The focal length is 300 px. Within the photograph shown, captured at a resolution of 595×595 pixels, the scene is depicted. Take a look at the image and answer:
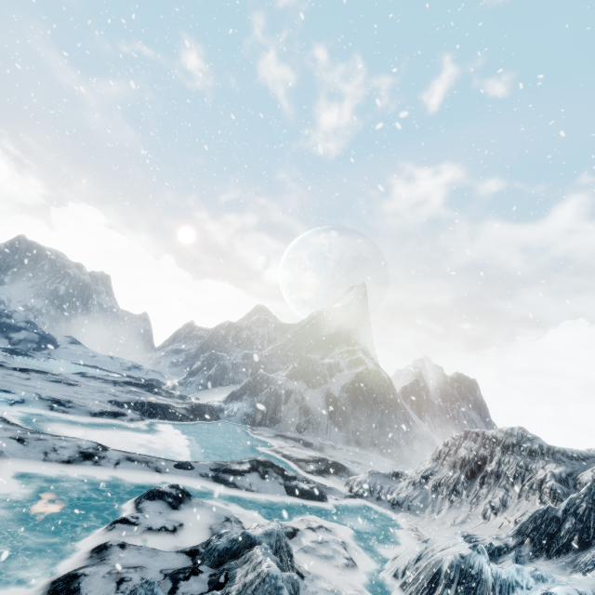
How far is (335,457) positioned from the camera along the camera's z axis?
24.4 metres

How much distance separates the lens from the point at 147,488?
991 cm

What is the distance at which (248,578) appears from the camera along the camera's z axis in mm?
4668

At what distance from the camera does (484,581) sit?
6.77 m

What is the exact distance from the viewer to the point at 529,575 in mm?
7402

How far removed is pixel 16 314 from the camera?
5550 centimetres

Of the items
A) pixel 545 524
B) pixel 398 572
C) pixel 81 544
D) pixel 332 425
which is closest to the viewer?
pixel 81 544

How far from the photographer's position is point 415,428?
39750 millimetres

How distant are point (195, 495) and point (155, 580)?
21.0 feet

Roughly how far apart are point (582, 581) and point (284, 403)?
103ft

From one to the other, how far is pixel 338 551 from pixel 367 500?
24.2ft

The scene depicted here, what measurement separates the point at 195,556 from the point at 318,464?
556 inches

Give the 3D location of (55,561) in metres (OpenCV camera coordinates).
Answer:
(-4.66, 5.08, 5.72)

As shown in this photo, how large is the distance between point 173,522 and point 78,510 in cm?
253

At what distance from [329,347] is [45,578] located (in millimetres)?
53607

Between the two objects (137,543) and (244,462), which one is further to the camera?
(244,462)

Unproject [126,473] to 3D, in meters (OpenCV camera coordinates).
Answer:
(-5.90, 6.09, 10.28)

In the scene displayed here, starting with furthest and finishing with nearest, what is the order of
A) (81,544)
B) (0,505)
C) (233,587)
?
1. (0,505)
2. (81,544)
3. (233,587)

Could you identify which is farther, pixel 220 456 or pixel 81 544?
pixel 220 456

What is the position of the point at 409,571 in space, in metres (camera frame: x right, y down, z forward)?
(2.99, 7.31, 7.95)

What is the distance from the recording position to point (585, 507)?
9242 mm

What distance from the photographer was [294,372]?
42.8 meters

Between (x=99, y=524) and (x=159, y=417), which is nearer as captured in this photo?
(x=99, y=524)
